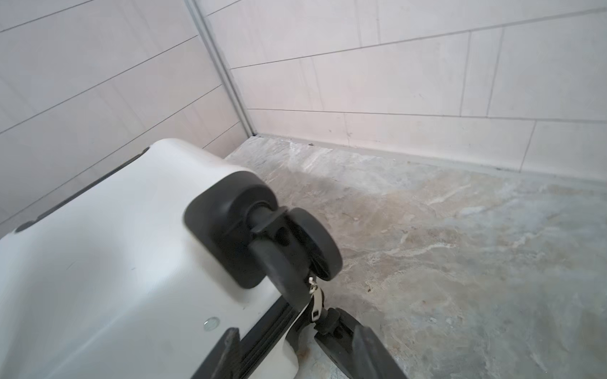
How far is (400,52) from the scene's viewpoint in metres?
0.42

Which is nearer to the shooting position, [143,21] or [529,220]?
[529,220]

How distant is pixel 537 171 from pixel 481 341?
299mm

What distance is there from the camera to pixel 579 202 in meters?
0.33

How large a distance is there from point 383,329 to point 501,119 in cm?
35.4

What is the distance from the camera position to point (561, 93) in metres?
0.33

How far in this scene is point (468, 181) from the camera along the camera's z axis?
41.4cm

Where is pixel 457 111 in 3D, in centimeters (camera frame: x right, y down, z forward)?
(26.4, -12.4, 42.3)

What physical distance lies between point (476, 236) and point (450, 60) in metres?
0.25

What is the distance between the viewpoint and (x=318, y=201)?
49.9 centimetres

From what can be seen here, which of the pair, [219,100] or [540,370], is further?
[219,100]

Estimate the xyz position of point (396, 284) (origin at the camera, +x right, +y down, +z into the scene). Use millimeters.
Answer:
(127, 122, 328)

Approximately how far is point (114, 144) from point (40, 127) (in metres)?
0.13

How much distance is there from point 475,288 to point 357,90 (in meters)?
0.39

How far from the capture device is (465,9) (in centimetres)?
34.0

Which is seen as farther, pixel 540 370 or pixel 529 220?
pixel 529 220

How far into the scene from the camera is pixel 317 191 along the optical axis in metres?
0.52

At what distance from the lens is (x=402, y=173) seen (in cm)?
47.7

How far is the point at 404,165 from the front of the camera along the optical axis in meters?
0.49

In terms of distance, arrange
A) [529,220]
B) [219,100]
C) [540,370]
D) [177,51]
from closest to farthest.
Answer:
[540,370] < [529,220] < [177,51] < [219,100]

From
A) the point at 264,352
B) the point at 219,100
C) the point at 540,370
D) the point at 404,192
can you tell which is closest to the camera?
the point at 264,352

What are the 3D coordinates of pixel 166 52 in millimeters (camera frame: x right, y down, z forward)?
(-371, -345, 655)

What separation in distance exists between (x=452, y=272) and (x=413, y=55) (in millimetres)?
325
